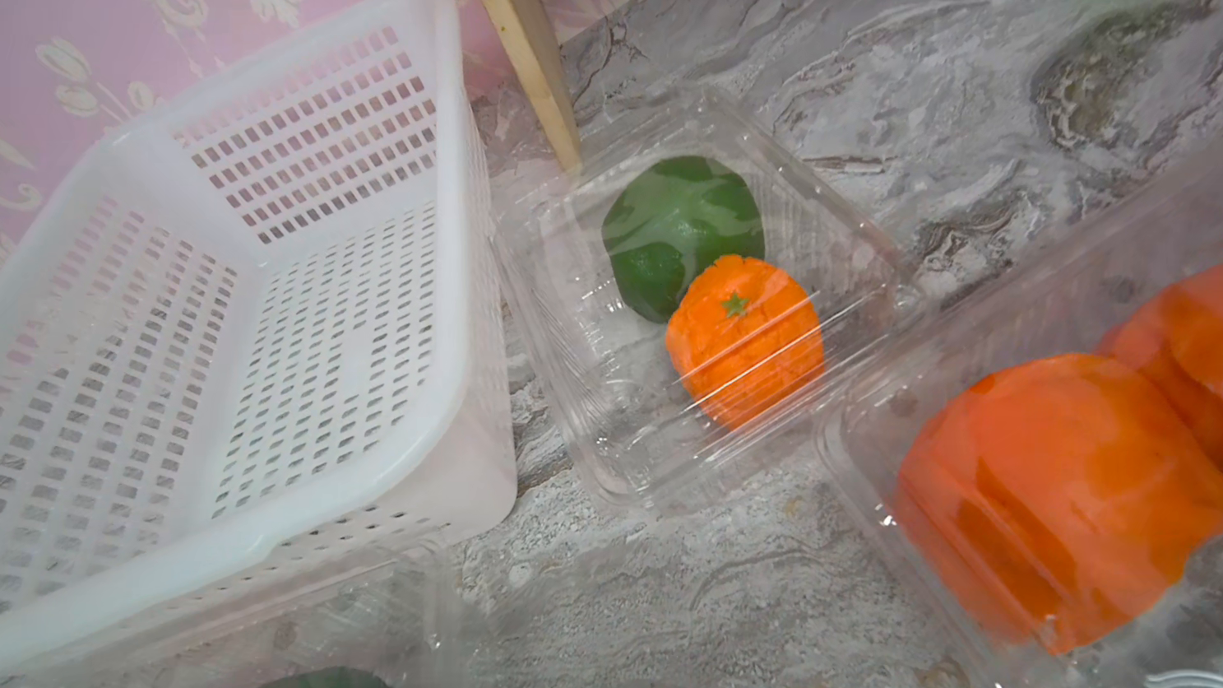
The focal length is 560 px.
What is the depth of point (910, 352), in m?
0.241
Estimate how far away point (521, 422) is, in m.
0.283
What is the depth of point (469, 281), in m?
0.182
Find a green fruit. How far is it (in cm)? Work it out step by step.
Location: (680, 228)
Edge pixels: (614, 273), (747, 186)
Span in pixels = √((747 - 614)² + (273 - 186)²) = 159 px
Actual span ≈ 6.7 cm
Distance from the camera = focal length · actual span / span in pixels = 560 · 6.7 / 159 = 23.6 cm
